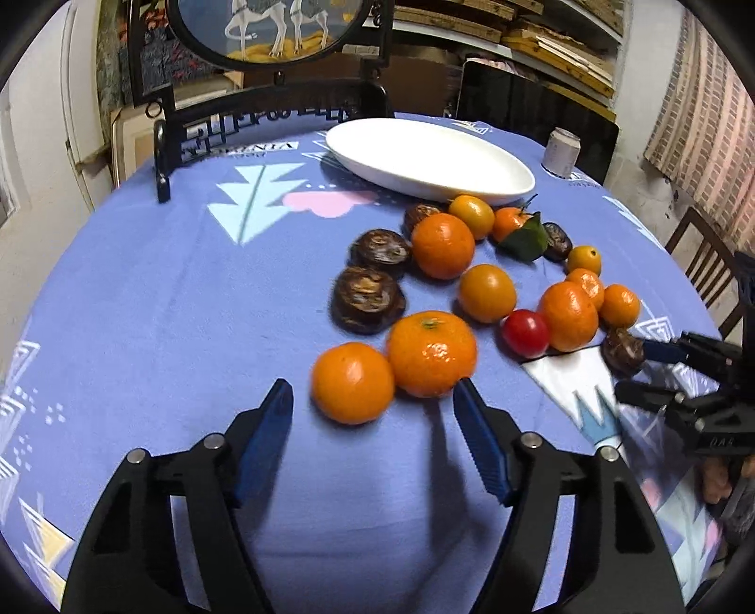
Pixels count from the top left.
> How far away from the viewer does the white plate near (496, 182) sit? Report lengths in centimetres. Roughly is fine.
32 centimetres
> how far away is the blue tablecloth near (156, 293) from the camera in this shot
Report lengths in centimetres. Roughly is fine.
17 centimetres
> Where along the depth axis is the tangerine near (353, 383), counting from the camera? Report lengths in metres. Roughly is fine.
0.11 metres
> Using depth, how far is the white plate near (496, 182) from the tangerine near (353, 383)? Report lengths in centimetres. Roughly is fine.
32 centimetres
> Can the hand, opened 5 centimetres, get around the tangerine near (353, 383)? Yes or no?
yes
